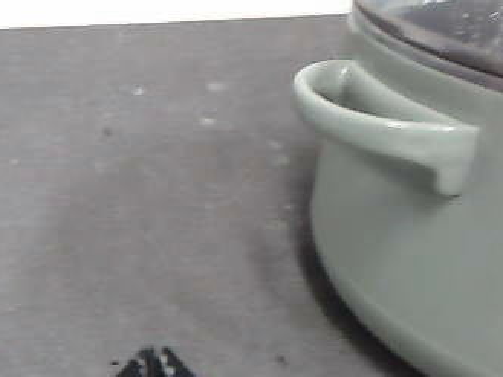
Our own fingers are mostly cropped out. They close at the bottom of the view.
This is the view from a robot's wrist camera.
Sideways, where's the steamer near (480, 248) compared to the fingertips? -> Looks like 10.6 cm right.
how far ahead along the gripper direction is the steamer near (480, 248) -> Around 9.5 cm to go.
